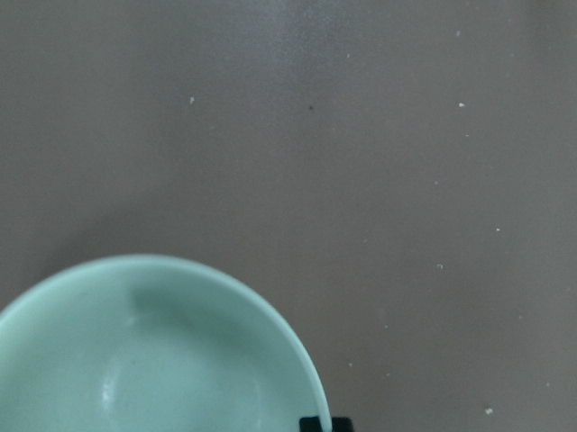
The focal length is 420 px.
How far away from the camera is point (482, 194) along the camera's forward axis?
20.6 cm

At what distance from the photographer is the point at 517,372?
0.658ft

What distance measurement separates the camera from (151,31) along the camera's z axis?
20.8cm

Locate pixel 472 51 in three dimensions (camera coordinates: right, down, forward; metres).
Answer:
(0.093, -0.083, 0.211)

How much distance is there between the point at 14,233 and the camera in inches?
7.84

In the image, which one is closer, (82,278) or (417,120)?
(82,278)

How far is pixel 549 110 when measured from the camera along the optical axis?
0.689 feet

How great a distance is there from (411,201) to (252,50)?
0.11 meters

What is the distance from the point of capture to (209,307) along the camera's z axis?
19.0 cm

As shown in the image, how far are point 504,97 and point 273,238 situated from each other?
0.14m

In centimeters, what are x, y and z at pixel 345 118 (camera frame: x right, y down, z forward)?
(2.8, -4.8, 20.7)

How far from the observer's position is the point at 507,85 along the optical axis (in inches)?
8.28

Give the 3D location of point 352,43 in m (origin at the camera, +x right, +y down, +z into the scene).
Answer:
(0.032, -0.086, 0.210)

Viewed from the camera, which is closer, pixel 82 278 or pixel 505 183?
pixel 82 278

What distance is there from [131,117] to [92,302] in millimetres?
90

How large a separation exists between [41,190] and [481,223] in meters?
0.21

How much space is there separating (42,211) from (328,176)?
0.456 feet

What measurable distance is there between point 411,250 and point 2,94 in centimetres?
21.5

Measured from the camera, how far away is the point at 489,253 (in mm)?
204

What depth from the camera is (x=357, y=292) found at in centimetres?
20.1
